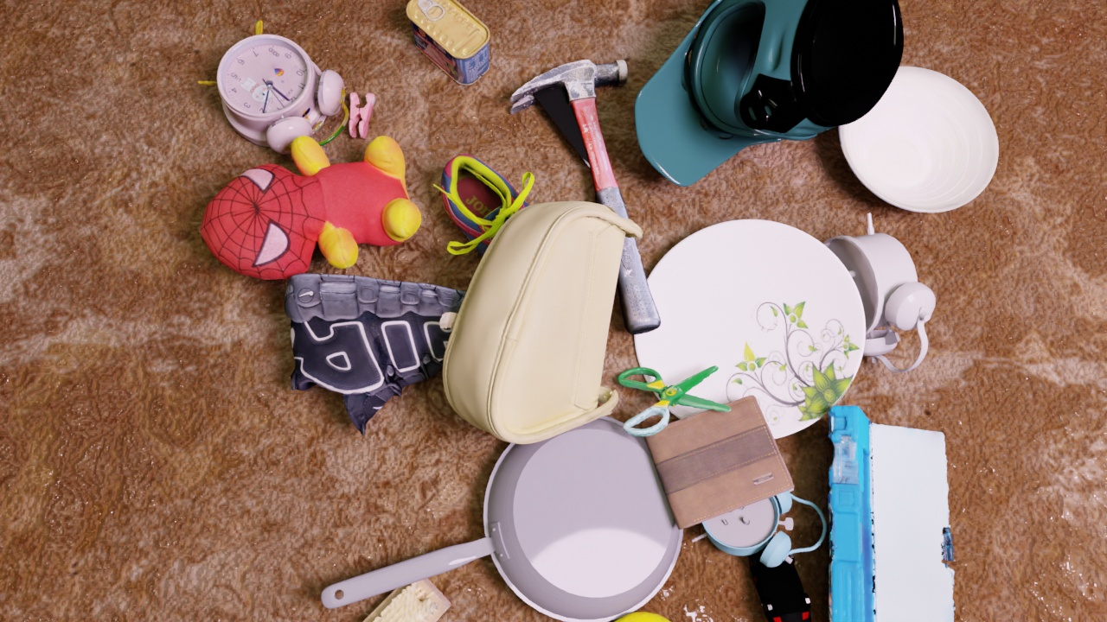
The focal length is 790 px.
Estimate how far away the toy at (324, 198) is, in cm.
81.9
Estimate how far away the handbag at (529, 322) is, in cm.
74.8
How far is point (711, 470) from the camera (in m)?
0.751
